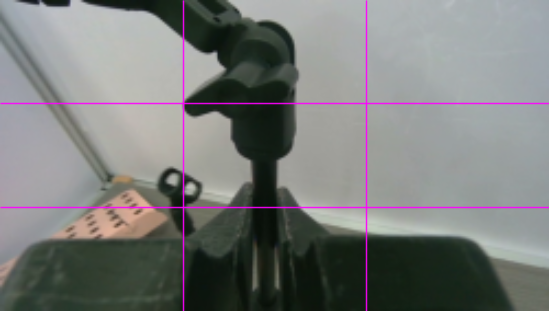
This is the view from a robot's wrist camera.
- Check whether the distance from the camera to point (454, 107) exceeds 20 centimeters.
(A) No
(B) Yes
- (B) Yes
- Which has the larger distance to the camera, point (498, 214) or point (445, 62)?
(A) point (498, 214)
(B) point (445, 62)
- (A) point (498, 214)
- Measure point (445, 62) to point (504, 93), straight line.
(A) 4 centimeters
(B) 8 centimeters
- (B) 8 centimeters
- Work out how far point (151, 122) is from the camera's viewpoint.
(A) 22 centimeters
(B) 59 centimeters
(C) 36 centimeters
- (B) 59 centimeters
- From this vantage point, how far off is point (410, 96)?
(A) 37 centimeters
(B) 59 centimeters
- (A) 37 centimeters
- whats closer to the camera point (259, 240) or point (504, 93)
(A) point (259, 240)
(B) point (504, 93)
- (A) point (259, 240)
